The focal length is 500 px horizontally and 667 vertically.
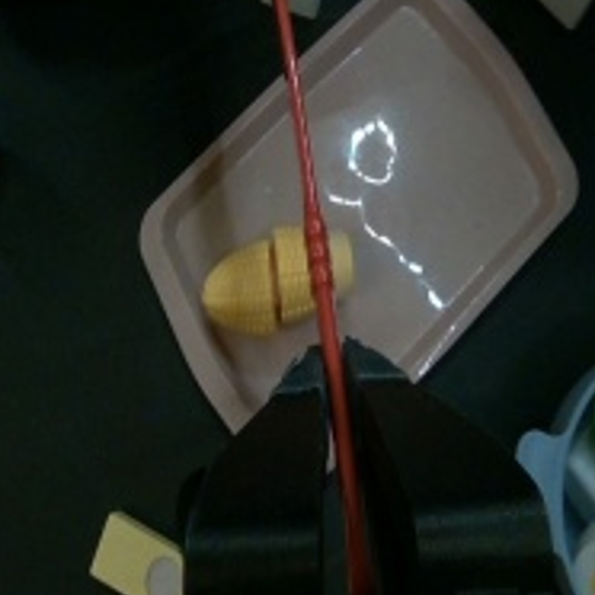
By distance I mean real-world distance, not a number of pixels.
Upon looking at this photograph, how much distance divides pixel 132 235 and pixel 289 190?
0.302ft

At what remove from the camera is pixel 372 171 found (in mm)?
289

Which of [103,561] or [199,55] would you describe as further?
[199,55]

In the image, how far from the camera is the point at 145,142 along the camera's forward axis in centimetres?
30.2

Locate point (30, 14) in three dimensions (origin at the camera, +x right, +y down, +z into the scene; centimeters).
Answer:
(-16.9, -13.4, 32.3)

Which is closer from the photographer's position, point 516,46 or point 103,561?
point 103,561

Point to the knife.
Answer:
(299, 126)

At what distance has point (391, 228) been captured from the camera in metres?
0.283

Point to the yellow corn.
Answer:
[251,279]

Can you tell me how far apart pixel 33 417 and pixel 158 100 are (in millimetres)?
154

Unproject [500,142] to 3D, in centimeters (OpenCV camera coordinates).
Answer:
(11.9, -6.8, 28.9)

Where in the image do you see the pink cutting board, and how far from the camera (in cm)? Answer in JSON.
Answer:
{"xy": [446, 158], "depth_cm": 28.9}

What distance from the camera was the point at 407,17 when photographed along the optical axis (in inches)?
12.03

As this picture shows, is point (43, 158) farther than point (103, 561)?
Yes

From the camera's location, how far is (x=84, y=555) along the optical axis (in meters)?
0.263

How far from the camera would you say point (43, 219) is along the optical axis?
29.7cm

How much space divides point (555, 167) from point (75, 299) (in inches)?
10.94

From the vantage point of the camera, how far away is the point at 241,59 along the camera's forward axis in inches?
12.21

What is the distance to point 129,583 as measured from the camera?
0.826 ft
